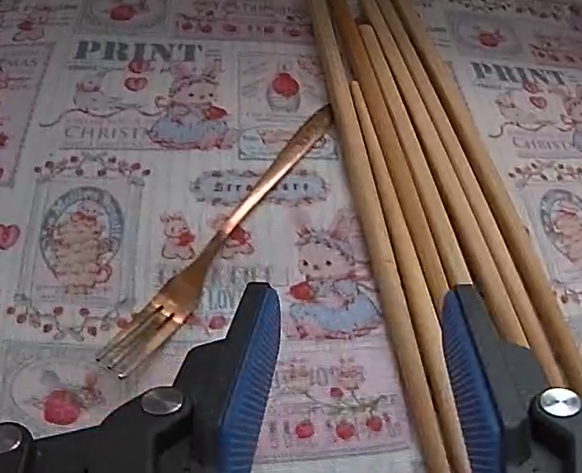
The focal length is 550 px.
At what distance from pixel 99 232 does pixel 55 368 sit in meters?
0.046

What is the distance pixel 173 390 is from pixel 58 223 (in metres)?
0.104

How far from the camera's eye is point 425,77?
216 millimetres

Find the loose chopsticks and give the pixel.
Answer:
[415, 168]

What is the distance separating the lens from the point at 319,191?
0.608 feet

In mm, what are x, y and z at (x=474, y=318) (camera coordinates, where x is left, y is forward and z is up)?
(-34, 100, -16)

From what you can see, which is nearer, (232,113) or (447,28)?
(232,113)

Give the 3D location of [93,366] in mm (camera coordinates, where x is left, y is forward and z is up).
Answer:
(56, 145, -38)

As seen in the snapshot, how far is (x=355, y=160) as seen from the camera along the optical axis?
19.0 centimetres

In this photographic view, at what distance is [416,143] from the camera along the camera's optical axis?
19.7cm

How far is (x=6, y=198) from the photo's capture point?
0.549 ft

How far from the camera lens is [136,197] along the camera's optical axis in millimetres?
175

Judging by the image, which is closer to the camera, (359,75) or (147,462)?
(147,462)

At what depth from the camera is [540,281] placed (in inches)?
6.82

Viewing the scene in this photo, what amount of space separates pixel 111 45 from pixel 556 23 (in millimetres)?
235

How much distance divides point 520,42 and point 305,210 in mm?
161

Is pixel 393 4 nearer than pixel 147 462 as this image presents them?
No

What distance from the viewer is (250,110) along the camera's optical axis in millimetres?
201

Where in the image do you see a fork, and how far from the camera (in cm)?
[217, 240], 16.9 cm
